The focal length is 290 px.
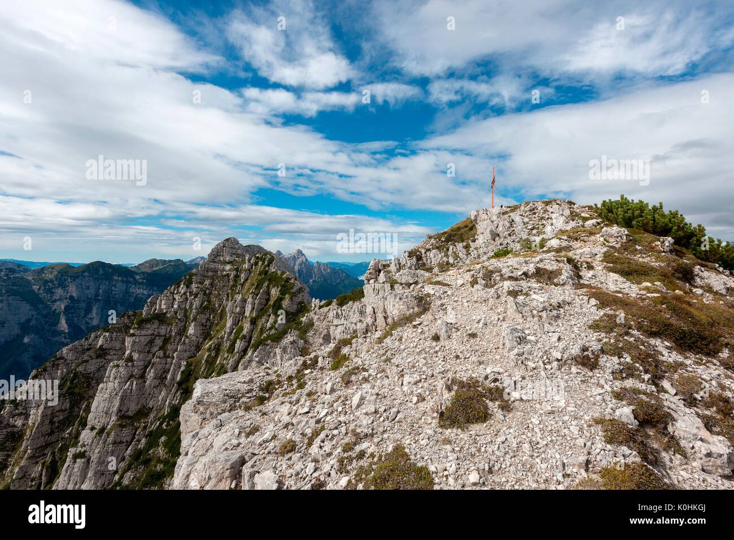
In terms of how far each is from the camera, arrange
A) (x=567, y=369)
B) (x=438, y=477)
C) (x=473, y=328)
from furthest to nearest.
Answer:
1. (x=473, y=328)
2. (x=567, y=369)
3. (x=438, y=477)

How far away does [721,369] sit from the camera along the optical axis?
56.1 feet

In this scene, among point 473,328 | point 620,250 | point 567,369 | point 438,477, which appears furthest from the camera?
point 620,250

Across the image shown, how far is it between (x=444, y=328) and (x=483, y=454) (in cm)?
1029

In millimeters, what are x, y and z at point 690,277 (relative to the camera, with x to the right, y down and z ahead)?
(31923, 724, 28703)

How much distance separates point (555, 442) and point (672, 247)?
115 feet

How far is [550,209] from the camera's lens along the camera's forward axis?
65312 millimetres

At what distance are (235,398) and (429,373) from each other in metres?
16.6

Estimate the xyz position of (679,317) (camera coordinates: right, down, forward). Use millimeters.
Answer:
(22005, 3339, 20500)

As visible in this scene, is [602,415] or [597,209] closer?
[602,415]

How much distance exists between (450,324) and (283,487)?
15732 mm

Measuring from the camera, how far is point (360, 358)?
2422 cm

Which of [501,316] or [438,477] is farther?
[501,316]

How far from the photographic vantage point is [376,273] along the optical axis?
57.1 m

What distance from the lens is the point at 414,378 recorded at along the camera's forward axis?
1938 centimetres

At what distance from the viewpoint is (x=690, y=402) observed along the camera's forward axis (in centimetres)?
1514

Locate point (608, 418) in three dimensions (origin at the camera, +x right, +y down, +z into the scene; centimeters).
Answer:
(1177, 722, 1416)

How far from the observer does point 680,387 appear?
1572 centimetres

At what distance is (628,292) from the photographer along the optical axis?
81.2 feet

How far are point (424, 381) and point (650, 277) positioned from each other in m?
24.0

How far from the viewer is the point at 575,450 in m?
13.0

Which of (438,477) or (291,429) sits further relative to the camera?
(291,429)

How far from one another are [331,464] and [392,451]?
123 inches
